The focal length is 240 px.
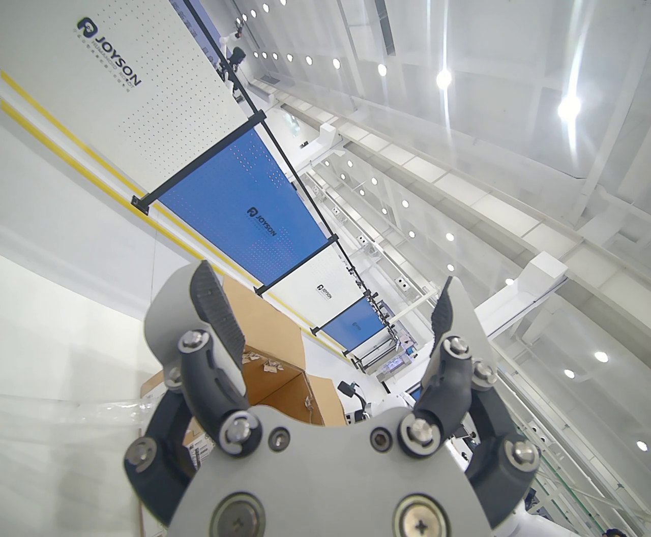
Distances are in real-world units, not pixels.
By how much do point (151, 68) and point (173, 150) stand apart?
498mm

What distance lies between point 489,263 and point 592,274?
297.3cm

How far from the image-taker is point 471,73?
6.454 m

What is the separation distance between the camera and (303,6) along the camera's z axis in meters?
8.742

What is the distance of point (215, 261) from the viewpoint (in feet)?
7.715

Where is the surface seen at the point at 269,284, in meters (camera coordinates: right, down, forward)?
(-0.751, 0.186, 2.947)

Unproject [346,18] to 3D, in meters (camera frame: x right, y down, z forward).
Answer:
(0.481, -8.691, 7.917)

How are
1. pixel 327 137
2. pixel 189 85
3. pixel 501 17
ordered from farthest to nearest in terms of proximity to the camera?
pixel 327 137, pixel 501 17, pixel 189 85

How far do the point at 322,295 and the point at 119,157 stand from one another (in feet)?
8.559

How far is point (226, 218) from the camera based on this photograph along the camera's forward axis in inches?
87.27

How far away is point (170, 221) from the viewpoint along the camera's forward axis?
6.691 ft

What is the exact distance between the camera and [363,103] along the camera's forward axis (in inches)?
417.07

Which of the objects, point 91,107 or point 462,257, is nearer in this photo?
point 91,107

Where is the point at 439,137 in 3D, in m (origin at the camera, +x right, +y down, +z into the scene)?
(3.861, -4.722, 8.583)

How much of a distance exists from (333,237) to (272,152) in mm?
1146

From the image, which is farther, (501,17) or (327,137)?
(327,137)

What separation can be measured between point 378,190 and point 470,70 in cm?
597.4

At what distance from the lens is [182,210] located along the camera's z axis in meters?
2.015

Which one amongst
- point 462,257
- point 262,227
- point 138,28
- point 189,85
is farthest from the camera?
point 462,257

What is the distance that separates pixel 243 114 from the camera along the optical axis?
1.761 m

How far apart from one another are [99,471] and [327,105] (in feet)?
46.969

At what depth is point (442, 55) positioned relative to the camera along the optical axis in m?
6.728

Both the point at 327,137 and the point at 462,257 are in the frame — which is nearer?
the point at 462,257
